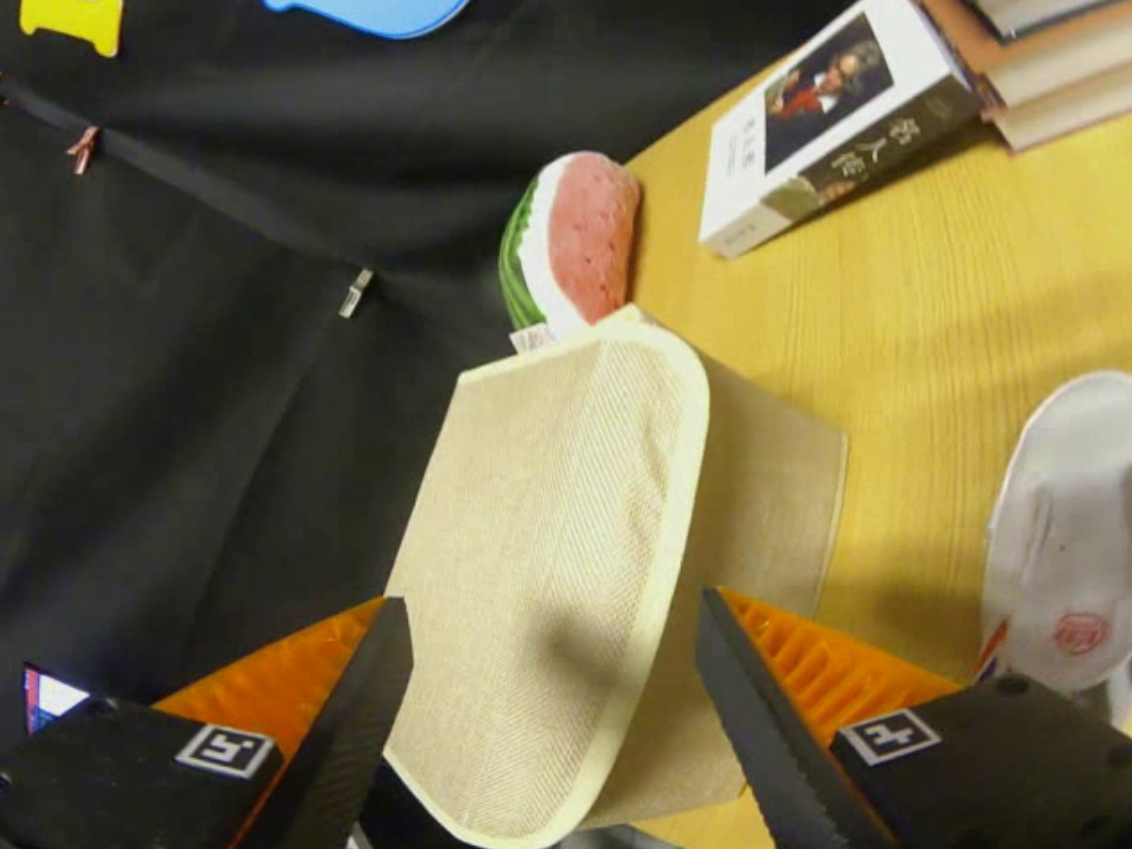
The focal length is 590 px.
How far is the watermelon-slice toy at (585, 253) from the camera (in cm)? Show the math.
Actual size ≈ 13.5 cm
Endpoints: (503, 247), (633, 257)
Size in the image = √((633 − 503)² + (257 − 247)²) = 130 px
Distance = focal length × actual size / size in the image = 590 × 13.5 / 130 = 61.3 cm
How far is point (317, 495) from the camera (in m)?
0.995
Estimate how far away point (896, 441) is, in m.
0.285
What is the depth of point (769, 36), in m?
0.574
